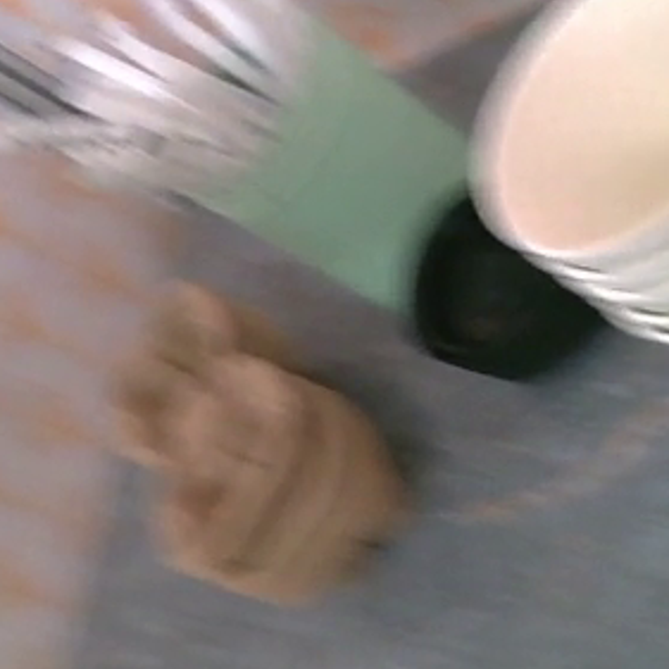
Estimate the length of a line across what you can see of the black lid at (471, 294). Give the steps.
True span ≈ 8.5 cm
Endpoints: (425, 252), (552, 367)
Apparent span = √((552 - 425)² + (367 - 252)²) = 171 px
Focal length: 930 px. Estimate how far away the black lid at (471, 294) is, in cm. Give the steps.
Distance from the camera = focal length × true span / apparent span = 930 × 8.5 / 171 = 46.2 cm
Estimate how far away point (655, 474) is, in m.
0.39
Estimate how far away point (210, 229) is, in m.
0.77
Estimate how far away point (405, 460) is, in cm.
50.2
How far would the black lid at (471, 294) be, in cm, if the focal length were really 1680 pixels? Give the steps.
Distance from the camera = focal length × true span / apparent span = 1680 × 8.5 / 171 = 83.5 cm
